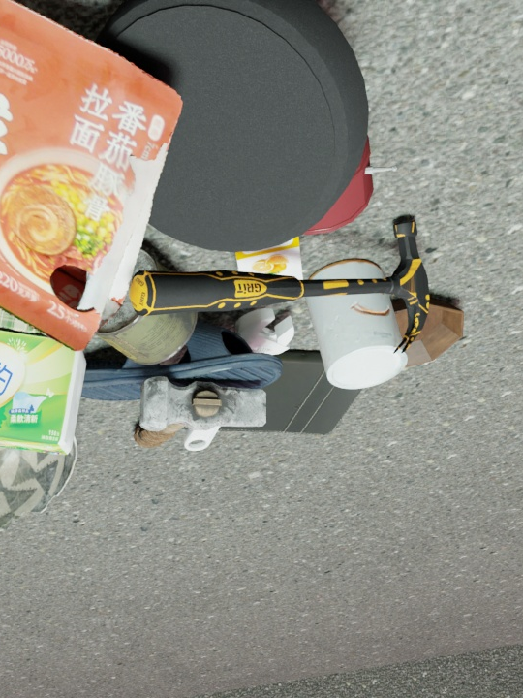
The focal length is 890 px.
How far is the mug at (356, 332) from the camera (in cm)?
89.3
